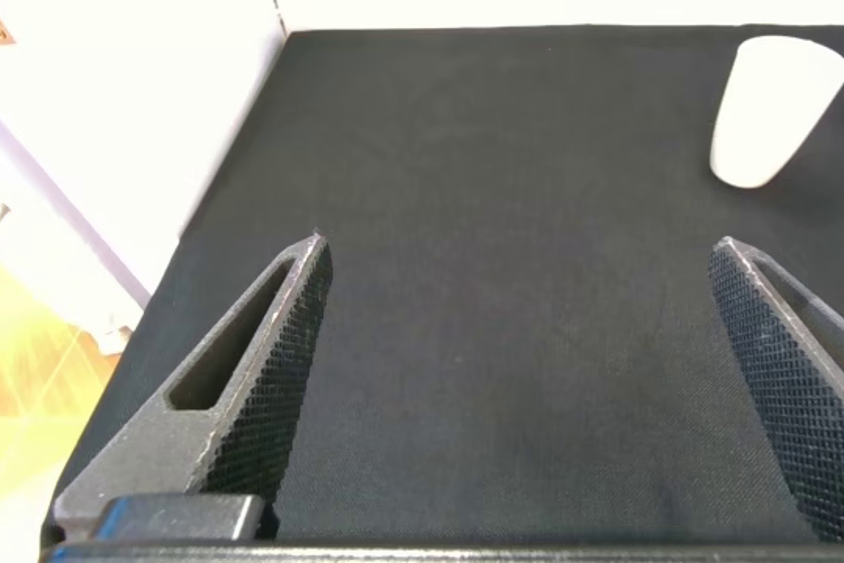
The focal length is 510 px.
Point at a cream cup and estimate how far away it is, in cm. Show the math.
Pixel: (772, 108)
Endpoints: (728, 82), (807, 135)
Size in pixels = sqrt((807 - 728)^2 + (135 - 82)^2) = 95 px
Physical size ≈ 7.3 cm
Distance from the camera = focal length * physical size / size in pixels = 510 * 7.3 / 95 = 39.2 cm
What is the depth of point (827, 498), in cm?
8.1
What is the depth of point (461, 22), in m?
0.65
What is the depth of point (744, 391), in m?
0.32
